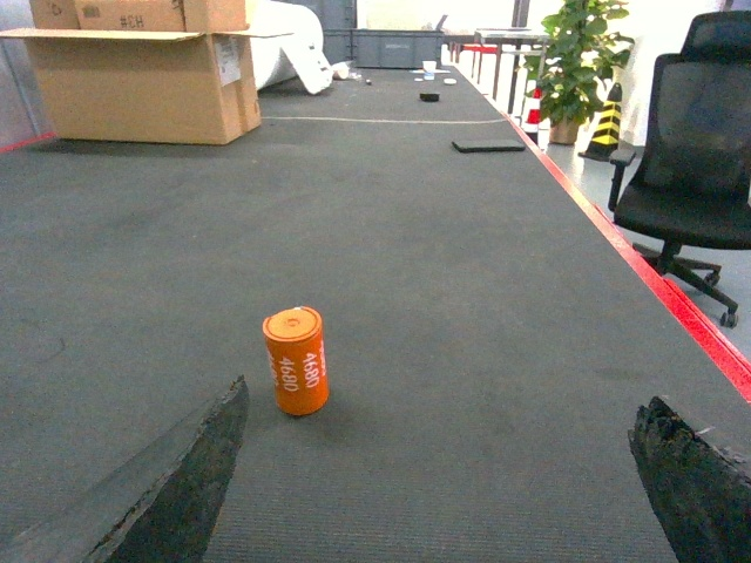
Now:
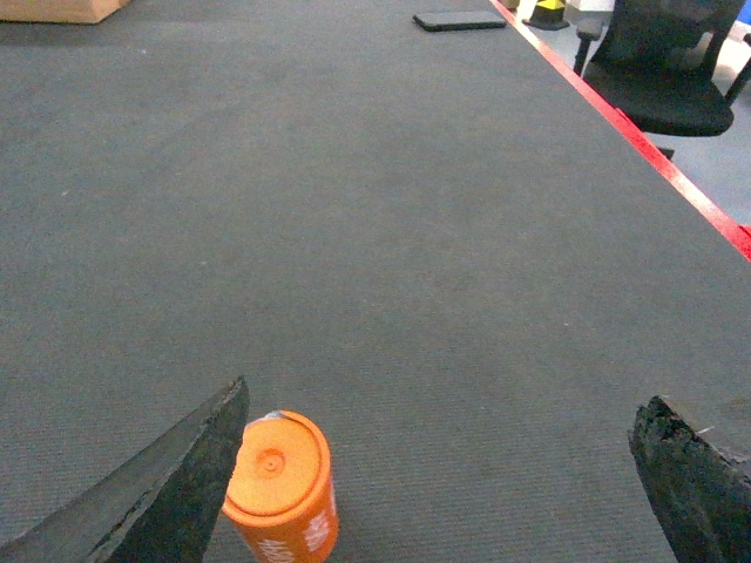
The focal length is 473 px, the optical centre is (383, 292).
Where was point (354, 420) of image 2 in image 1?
[349, 354]
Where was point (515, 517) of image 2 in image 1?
[435, 405]
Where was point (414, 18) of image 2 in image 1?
[452, 143]
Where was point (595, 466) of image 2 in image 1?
[496, 389]
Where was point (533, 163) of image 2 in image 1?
[515, 236]
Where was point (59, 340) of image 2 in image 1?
[183, 305]
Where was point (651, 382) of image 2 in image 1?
[553, 355]
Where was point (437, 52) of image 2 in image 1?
[465, 166]
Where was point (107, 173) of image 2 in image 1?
[220, 227]
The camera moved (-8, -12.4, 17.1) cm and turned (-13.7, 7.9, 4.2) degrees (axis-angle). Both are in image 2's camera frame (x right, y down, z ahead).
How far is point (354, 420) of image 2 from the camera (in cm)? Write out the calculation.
Same point in image 1: (349, 354)
Lens distortion: small
With the camera's turn undone = (349, 354) rotated by (13.7, -7.9, -4.2) degrees = (283, 245)
Shift in y = 245 - 420 = -175 px
Pixels from centre = 245 - 292 = -47 px
Depth = (focal length * move down - pixels from centre * move ahead) / shift = (473 * (-12.4) - (-47) * 17.1) / (-175) = (-5865.2 - (-803.7)) / (-175) = -5061.5 / (-175) = 28.9 cm
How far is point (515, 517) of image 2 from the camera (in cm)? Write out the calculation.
Same point in image 1: (435, 405)
Lens distortion: small
With the camera's turn undone = (435, 405) rotated by (13.7, -7.9, -4.2) degrees = (373, 288)
Shift in y = 288 - 517 = -229 px
Pixels from centre = 288 - 292 = -4 px
Depth = (focal length * move down - pixels from centre * move ahead) / shift = (473 * (-12.4) - (-4) * 17.1) / (-229) = (-5865.2 - (-68.4)) / (-229) = -5796.8 / (-229) = 25.3 cm
